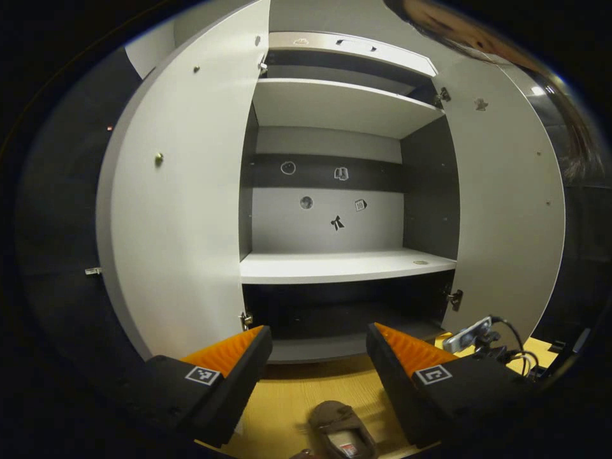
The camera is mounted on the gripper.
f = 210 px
In camera coordinates, the point at (x=440, y=306) has a depth of 397 mm.
The z-distance from the camera to the shoe cabinet near (x=345, y=268) is 392 mm.
The range from the camera to the point at (x=232, y=134) is 255 mm.
The point at (x=358, y=173) is at a depth of 610 mm.
In the comparison between the point at (x=332, y=312) and the point at (x=227, y=121), the closer to the camera is the point at (x=227, y=121).
The distance between the lens and the point at (x=424, y=238) is 525 mm.
The range from the camera to the point at (x=428, y=111) is 393 mm.
